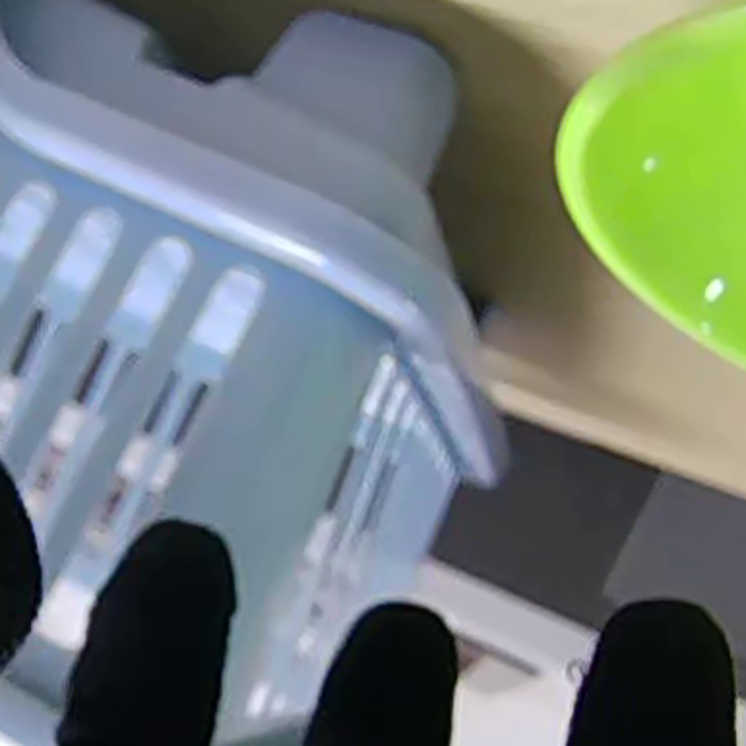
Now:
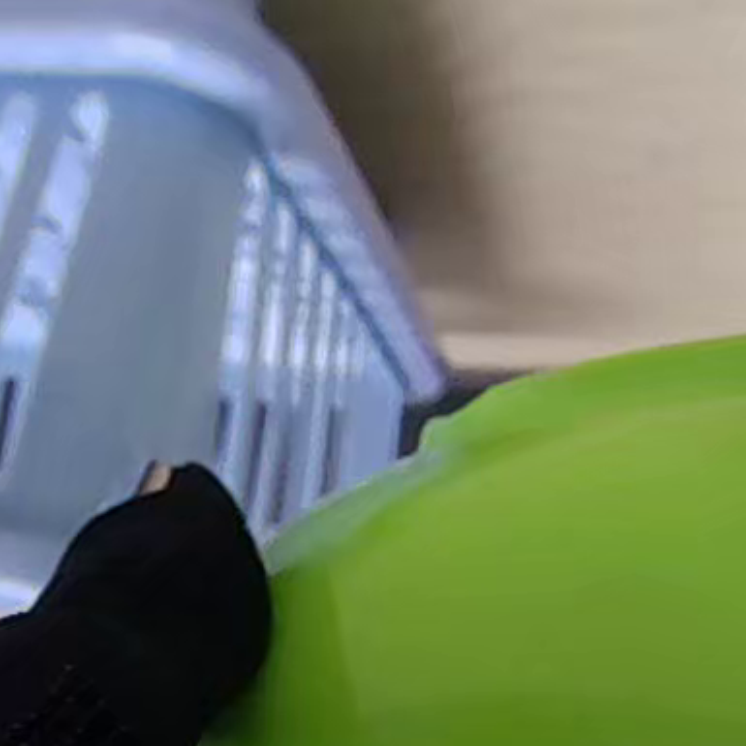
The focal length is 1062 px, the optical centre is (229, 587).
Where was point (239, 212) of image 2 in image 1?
[365, 402]
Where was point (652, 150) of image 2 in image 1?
out of view
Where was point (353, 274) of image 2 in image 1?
[446, 417]
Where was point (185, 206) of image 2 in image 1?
[309, 400]
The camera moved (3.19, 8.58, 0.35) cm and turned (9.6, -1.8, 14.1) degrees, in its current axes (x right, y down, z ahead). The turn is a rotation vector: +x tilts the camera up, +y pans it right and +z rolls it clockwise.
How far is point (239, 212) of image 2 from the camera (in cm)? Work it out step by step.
Match in image 1: (365, 402)
Lens distortion: small
Corrected for the turn = (365, 402) rotated by (-9.6, 1.8, -14.1) degrees = (369, 549)
Shift in y = 549 - 212 = 337 px
Pixels from centre = 549 - 587 = -38 px
Depth = (focal length * move down - pixels from centre * move ahead) / shift = (1062 * 8.58 - (-38) * 0.35) / 337 = (9111.96 - (-13.3)) / 337 = 9125.26 / 337 = 27.1 cm
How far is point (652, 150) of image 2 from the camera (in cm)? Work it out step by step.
Match in image 1: out of view, so can't triangulate
Depth: about 35.1 cm
